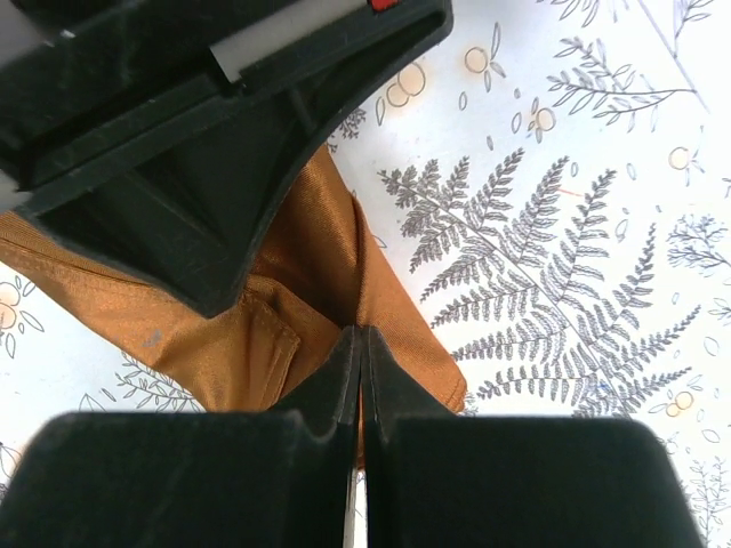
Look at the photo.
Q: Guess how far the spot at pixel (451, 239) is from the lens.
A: Close to 17.6 centimetres.
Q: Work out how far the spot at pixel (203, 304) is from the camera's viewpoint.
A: That's 15.1 centimetres.
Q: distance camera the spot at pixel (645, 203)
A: Maybe 17.5 centimetres.
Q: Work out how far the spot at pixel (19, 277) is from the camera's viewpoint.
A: Roughly 17.4 centimetres from the viewpoint.
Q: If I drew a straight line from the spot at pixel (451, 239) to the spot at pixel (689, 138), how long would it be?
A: They're about 9.8 centimetres apart.
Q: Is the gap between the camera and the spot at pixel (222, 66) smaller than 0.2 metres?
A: yes
